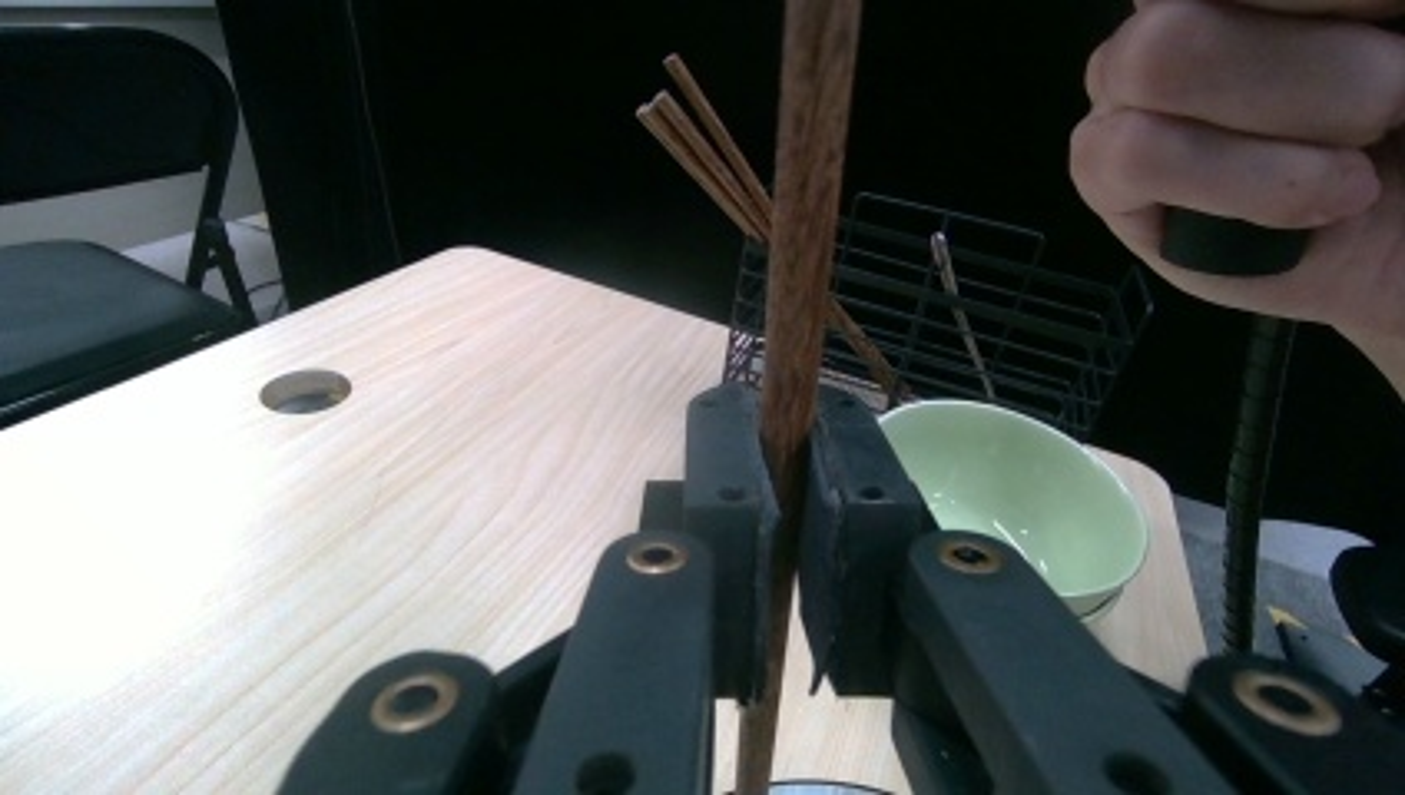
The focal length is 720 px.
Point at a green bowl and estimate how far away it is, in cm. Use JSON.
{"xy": [1012, 481], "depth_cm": 35.7}
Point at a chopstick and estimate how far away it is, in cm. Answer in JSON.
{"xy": [714, 163], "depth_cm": 35.4}
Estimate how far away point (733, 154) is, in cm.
35.3
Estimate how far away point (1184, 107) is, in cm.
12.0
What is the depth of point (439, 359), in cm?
48.5
